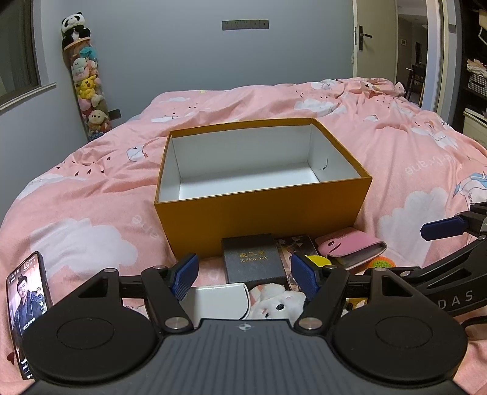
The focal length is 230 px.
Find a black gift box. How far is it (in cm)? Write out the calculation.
Pixel: (252, 259)
Endpoints: (225, 267), (281, 261)
Apparent size = √((281 - 225)² + (267 - 261)²) = 56 px
Actual size ≈ 7.1 cm
Distance = focal length · actual size / apparent size = 230 · 7.1 / 56 = 29.2 cm
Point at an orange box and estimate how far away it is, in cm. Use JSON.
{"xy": [278, 177], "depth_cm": 45.6}
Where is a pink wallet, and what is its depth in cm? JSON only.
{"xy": [352, 247], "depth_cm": 29.3}
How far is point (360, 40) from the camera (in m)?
1.454
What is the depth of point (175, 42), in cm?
131.4
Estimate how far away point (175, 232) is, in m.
0.283
